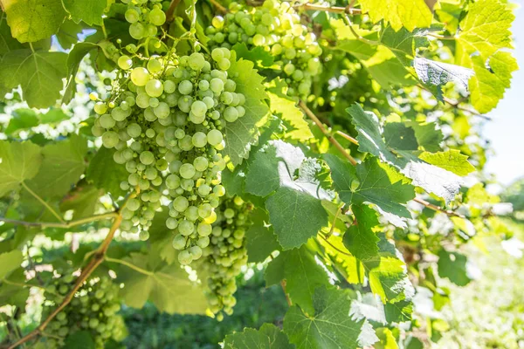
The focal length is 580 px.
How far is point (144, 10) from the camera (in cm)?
53.3
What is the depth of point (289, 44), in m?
0.64
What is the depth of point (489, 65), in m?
0.66
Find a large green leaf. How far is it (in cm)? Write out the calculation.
Pixel: (252, 111)
Endpoints: (237, 164), (251, 61)
Size in the image = √((251 − 237)² + (164 − 61)²) = 104 px
Actual size ≈ 9.6 cm
Distance = focal length × actual size ÷ size in the image = 580 × 9.6 ÷ 104 = 53.5 cm
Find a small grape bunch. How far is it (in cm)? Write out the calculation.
Pixel: (226, 255)
Endpoints: (217, 319), (235, 196)
Size in the image = √((235 − 217)² + (319 − 196)²) = 124 px
Actual size ≈ 14.6 cm
Distance = focal length × actual size ÷ size in the image = 580 × 14.6 ÷ 124 = 68.3 cm
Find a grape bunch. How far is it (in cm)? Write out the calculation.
Pixel: (172, 140)
Endpoints: (172, 55), (181, 263)
Size in the image = √((181 − 172)² + (263 − 55)²) = 208 px
Actual size ≈ 18.2 cm
Distance = focal length × actual size ÷ size in the image = 580 × 18.2 ÷ 208 = 50.8 cm
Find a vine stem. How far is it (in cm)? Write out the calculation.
Pixel: (355, 163)
Endpoints: (299, 106), (463, 217)
Size in the image = √((463 − 299)² + (217 − 106)²) = 198 px
Actual size ≈ 23.3 cm
Distance = focal length × actual size ÷ size in the image = 580 × 23.3 ÷ 198 = 68.3 cm
